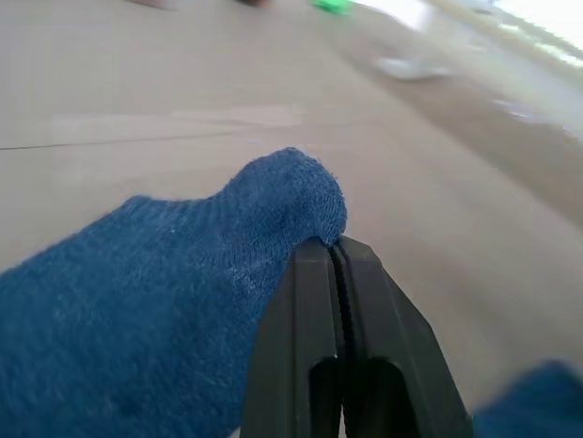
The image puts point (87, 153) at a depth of nine inches.
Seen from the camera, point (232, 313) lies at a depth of four inches.
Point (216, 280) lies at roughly four inches from the camera.
